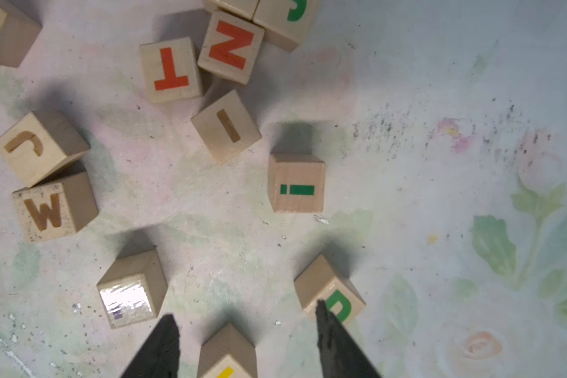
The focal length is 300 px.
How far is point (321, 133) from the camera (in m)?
0.201
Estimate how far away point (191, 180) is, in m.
0.203
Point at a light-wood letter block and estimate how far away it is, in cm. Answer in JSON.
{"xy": [226, 358], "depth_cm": 19.1}
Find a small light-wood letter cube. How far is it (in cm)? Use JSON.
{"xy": [223, 123], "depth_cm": 16.9}
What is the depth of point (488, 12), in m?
0.194
